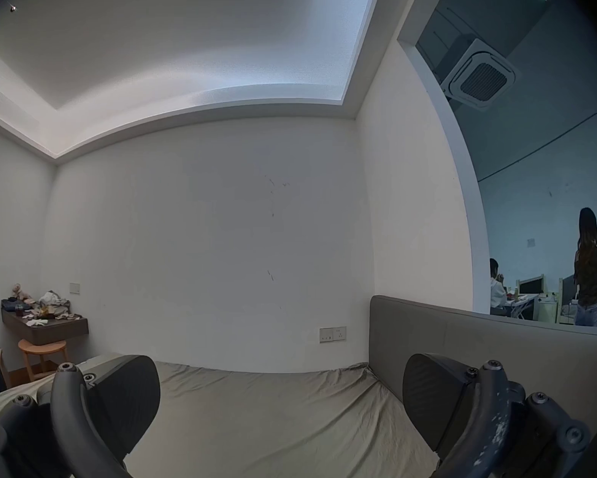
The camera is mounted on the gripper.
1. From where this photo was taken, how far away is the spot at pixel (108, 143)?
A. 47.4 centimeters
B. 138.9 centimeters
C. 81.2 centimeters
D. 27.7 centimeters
B
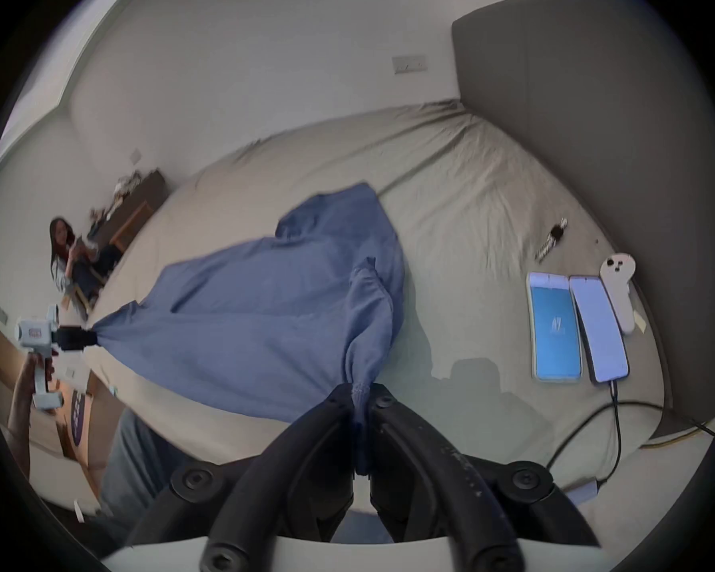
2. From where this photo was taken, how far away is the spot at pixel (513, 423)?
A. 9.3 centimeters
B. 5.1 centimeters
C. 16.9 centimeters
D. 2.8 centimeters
C
